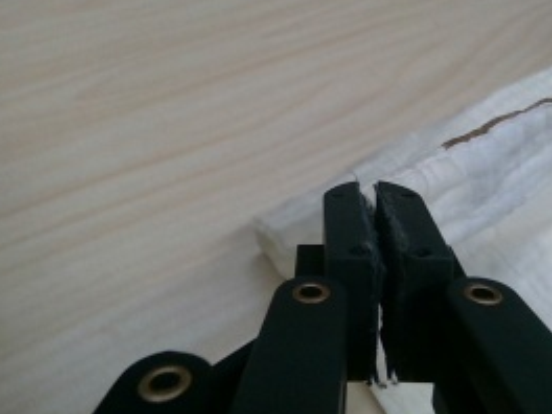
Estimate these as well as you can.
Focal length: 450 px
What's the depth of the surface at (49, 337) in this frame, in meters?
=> 0.157
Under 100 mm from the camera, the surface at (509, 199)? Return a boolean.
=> False
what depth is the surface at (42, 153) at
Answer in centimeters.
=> 19.8
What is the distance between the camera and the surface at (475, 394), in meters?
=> 0.062
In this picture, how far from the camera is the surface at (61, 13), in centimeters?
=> 25.0
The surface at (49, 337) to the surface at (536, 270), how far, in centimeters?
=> 18.0
